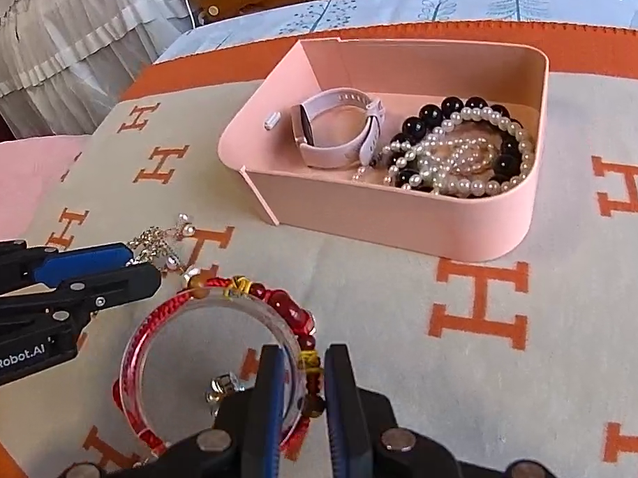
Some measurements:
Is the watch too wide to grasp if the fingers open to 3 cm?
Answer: yes
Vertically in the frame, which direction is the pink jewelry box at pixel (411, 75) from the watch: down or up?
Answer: up
